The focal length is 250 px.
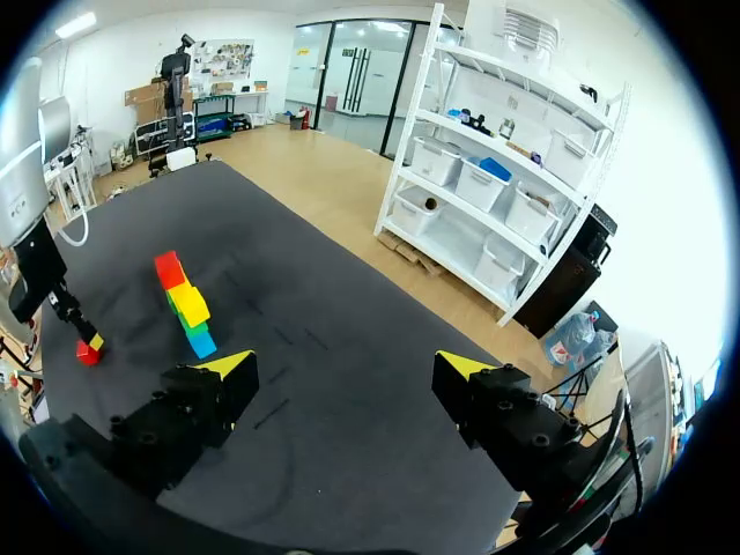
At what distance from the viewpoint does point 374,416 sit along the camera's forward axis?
26.7 centimetres

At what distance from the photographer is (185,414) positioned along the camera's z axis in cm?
4.7

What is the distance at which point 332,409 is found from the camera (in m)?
0.264

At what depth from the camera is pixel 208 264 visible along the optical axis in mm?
387

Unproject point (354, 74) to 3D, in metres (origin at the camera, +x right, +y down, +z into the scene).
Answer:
(-0.005, -2.794, 2.681)

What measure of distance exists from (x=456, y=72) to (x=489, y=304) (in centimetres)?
165.3

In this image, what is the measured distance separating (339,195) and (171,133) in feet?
5.282

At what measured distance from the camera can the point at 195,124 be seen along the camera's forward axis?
2.015 metres

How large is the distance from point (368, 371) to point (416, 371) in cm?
7.2

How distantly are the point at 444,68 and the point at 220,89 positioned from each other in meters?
2.734

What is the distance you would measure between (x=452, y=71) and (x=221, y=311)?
1886 mm

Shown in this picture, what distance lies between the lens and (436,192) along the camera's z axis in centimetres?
132.6

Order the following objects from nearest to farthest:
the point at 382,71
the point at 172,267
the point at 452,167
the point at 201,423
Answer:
the point at 201,423, the point at 172,267, the point at 452,167, the point at 382,71

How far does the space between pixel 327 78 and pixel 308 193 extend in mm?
2477

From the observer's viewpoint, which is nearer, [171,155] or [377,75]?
[171,155]

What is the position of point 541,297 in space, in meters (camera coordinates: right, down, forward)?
(1.186, 0.179, 1.214)

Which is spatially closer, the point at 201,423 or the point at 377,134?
the point at 201,423

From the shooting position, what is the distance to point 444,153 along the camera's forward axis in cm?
119.3

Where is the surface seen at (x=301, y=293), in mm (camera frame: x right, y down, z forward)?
(-86, 38, 387)

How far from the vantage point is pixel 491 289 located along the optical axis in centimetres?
136.8

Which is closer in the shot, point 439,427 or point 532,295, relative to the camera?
point 439,427

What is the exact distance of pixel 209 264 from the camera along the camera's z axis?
15.27 inches

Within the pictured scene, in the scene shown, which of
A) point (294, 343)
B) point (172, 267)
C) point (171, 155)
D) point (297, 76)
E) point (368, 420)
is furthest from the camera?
point (297, 76)
